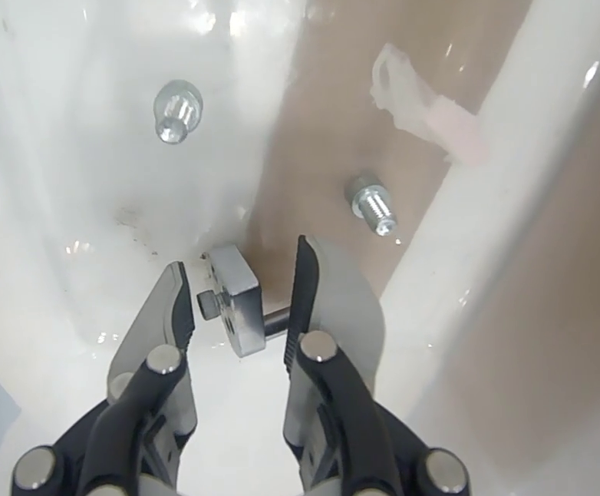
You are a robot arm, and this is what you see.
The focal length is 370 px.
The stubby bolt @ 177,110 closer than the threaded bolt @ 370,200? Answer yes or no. yes
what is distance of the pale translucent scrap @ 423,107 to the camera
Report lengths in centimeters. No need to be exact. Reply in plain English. In this image, the depth of the pale translucent scrap @ 423,107 is roughly 11 cm.
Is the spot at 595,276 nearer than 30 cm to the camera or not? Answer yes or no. yes
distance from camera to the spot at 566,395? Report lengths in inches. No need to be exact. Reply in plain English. The spot at 566,395 appears at a camera distance of 6 in.
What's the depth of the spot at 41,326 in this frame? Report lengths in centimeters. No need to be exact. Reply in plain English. The camera is separated from the spot at 41,326 by 13 cm.
